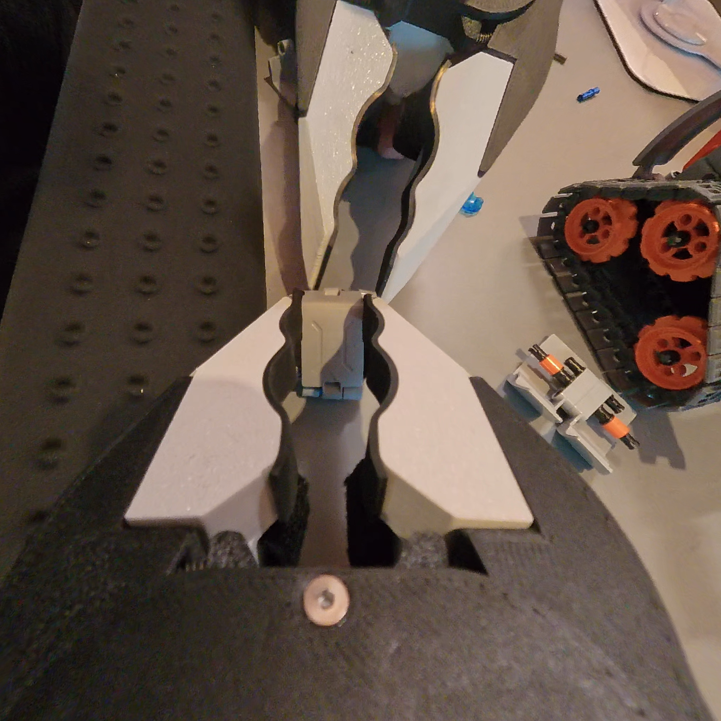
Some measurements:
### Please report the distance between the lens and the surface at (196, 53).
20.0 cm from the camera.

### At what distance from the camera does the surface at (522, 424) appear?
The surface at (522, 424) sits about 8.5 cm away.

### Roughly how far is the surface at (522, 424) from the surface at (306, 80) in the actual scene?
Roughly 13.5 cm.

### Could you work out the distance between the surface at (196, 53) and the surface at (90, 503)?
My estimate is 24.7 cm.

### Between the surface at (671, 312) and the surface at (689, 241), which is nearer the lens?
I'd say the surface at (689, 241).

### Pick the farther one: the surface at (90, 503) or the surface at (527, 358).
The surface at (527, 358) is further away.

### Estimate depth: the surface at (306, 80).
13.2 cm, roughly.

